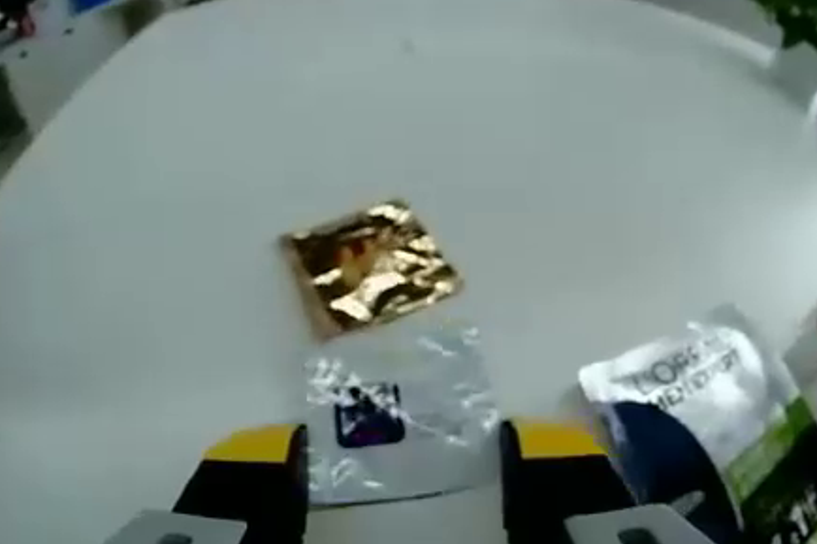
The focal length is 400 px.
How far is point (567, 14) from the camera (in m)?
0.51
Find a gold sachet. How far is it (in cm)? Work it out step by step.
Location: (371, 266)
Edge pixels: (302, 290), (435, 243)
Size in the image = √((435 - 302)² + (290 - 243)²) = 141 px
True size ≈ 6.2 cm
Depth = focal length · true size / size in the image = 400 · 6.2 / 141 = 17.6 cm
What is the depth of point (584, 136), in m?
0.24
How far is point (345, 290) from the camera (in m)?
0.16
